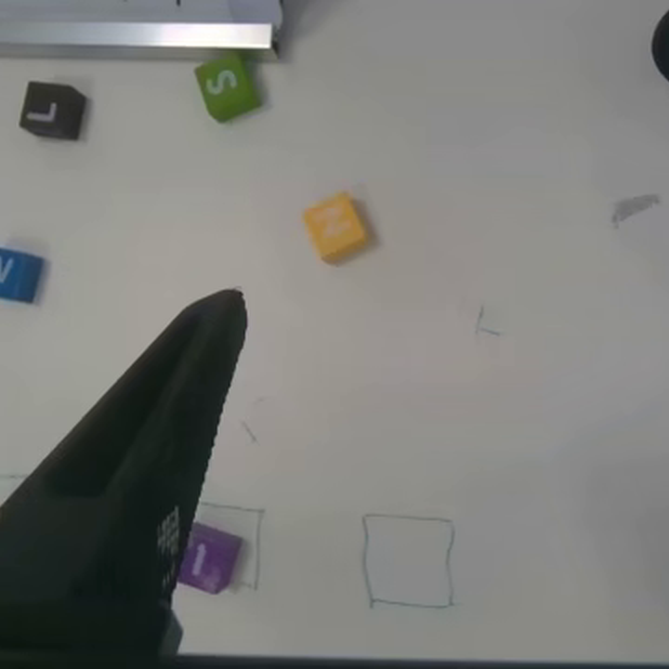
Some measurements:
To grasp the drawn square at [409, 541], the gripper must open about five centimetres.
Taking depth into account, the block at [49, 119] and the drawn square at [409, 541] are thirty-three centimetres apart.
